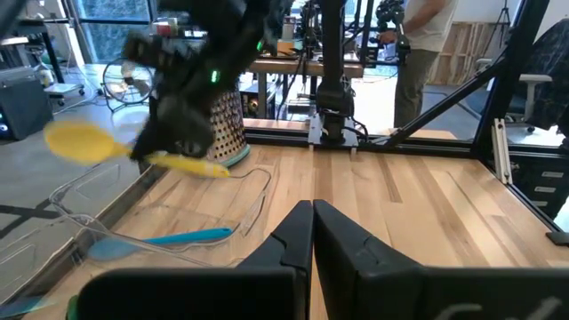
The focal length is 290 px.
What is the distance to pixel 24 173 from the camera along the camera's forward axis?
2183 mm

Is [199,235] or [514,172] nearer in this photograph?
[199,235]

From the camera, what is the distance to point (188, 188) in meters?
0.561

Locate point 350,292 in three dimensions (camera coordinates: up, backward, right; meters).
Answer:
(-0.028, -0.062, 0.014)

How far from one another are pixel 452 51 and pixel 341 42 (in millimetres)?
4287

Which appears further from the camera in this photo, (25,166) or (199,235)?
(25,166)

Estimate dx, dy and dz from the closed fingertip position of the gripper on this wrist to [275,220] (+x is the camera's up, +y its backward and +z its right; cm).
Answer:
(-7.8, -37.3, -2.9)

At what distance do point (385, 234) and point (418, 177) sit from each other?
21.8 centimetres

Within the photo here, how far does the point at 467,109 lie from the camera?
3.640m

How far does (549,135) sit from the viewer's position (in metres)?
2.042

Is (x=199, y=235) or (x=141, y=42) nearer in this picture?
(x=141, y=42)

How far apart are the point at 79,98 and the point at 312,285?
4.372m

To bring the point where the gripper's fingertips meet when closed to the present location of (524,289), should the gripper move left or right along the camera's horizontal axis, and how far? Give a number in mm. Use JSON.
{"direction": "right", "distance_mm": 19}

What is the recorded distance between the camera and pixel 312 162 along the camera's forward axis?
0.670 metres

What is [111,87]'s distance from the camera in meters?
3.495

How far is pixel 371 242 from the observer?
70 millimetres

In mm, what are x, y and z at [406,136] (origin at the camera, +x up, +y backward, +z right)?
(64, -698, 292)

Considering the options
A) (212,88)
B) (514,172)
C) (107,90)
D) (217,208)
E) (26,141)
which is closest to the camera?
(212,88)

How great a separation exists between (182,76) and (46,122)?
355.6cm

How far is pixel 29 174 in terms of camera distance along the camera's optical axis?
2.172m

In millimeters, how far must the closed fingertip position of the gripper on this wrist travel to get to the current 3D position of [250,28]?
253

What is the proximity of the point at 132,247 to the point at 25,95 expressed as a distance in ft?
10.797

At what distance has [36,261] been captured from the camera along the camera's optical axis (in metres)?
0.370

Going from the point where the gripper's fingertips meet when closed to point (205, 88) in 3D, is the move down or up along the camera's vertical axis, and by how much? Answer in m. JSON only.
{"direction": "up", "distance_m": 0.099}

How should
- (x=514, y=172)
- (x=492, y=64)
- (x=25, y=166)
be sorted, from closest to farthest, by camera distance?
(x=492, y=64), (x=514, y=172), (x=25, y=166)

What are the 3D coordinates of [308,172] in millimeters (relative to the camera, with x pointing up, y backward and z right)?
(-22, -628, 49)

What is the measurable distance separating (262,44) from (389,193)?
0.387 metres
